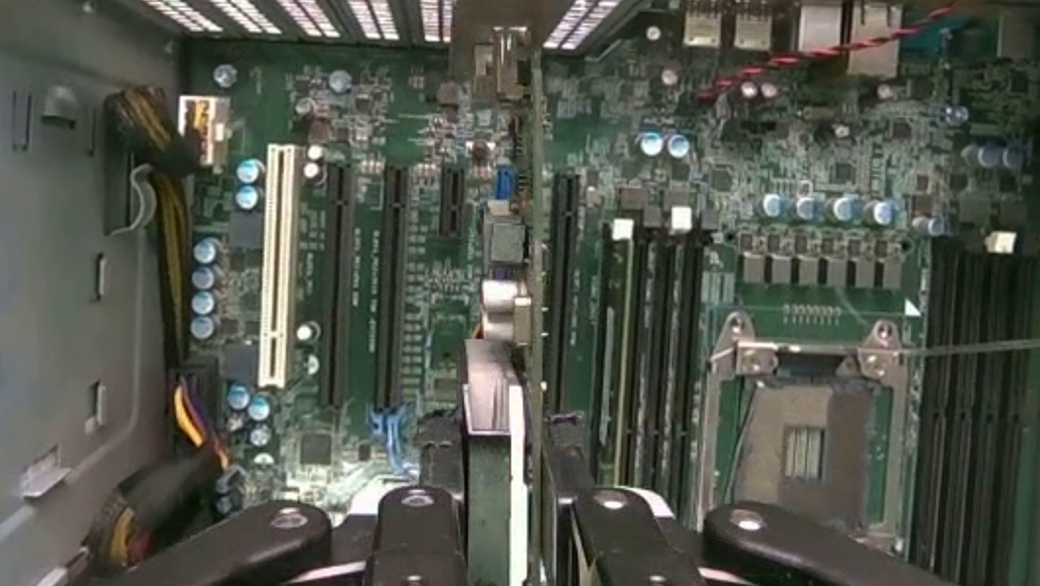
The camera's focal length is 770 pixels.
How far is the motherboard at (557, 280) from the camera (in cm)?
28.5
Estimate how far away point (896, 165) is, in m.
0.286
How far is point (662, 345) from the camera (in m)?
0.284
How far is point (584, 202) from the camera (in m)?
0.285
